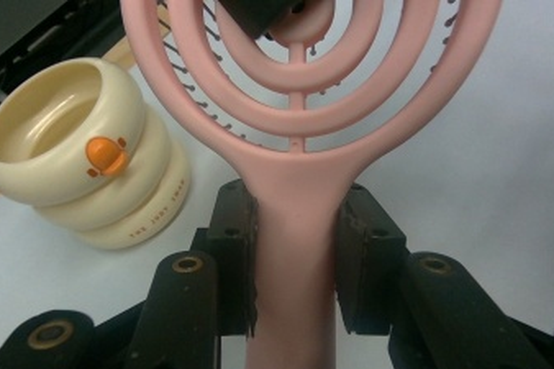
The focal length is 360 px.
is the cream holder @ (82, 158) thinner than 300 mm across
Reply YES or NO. YES
